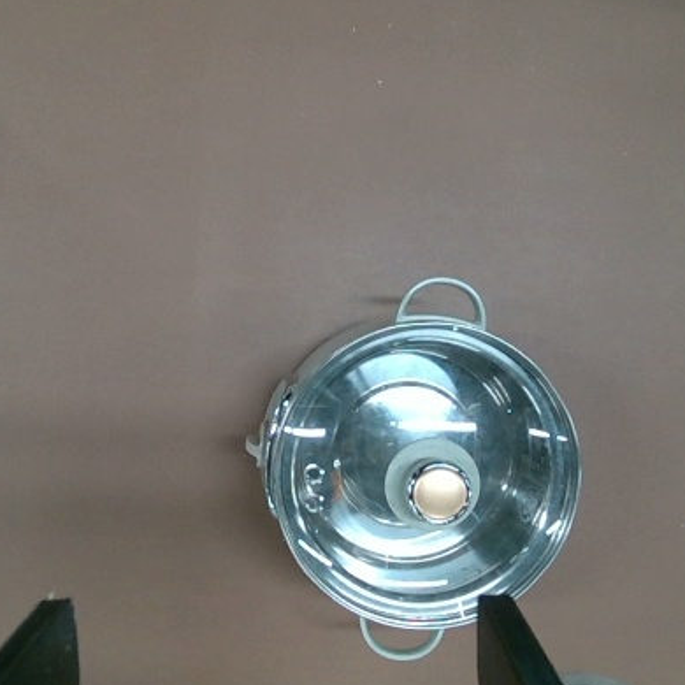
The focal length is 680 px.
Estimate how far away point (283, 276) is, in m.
0.650
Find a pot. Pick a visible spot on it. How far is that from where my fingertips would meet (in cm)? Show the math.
Where the fingertips would meet: pixel (277, 608), depth ≈ 16.4 cm
Pot: pixel (417, 447), depth ≈ 50.2 cm
Ahead = object depth − fingertip depth = 50.2 − 16.4 = 33.8 cm
Right of the fingertips ≈ 8.1 cm
Down from the fingertips ≈ 0.4 cm
Total distance = √(ahead² + right² + down²) = √(33.8² + 8.1² + 0.4²) = 34.8 cm
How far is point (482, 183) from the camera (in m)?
0.653
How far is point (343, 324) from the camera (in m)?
0.653
